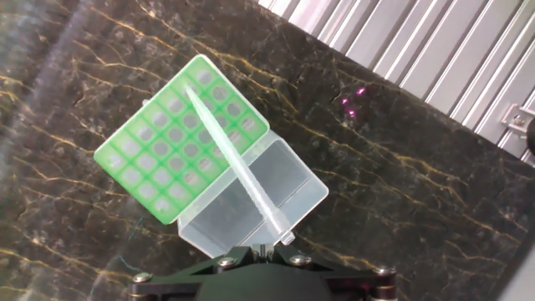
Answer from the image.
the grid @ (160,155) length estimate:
12.4 centimeters
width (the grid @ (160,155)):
8.5 centimeters
